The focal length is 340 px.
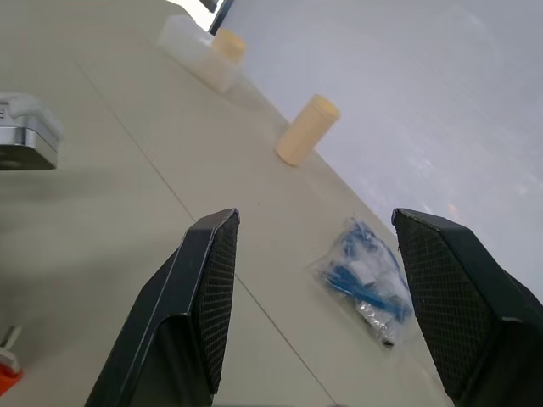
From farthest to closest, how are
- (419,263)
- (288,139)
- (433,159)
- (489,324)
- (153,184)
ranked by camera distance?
(433,159), (288,139), (153,184), (419,263), (489,324)

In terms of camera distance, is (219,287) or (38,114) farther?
(38,114)

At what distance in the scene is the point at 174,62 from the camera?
569mm

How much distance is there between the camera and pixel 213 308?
7.0 centimetres

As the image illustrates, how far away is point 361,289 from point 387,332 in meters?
0.06

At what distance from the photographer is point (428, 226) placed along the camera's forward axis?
0.264 feet

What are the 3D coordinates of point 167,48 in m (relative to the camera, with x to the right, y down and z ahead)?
(-0.174, -0.262, 0.573)

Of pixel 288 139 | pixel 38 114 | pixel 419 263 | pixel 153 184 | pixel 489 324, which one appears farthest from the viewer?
pixel 288 139

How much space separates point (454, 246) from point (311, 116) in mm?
502

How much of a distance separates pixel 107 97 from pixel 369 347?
42.8cm

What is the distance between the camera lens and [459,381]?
0.217 ft

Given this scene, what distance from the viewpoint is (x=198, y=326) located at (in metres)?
0.06

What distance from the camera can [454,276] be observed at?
68 mm

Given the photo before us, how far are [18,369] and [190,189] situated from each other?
0.755 ft

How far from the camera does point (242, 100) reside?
2.093 feet

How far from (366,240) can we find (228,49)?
0.40 m

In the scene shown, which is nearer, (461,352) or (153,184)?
(461,352)

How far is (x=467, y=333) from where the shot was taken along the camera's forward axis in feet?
0.21

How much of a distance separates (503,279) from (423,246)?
0.069ft

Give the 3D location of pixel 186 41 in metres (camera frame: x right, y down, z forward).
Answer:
(-0.141, -0.271, 0.567)

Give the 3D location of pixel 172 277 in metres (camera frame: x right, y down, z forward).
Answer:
(-0.019, 0.015, 0.065)

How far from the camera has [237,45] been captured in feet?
1.93

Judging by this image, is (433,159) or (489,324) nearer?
(489,324)
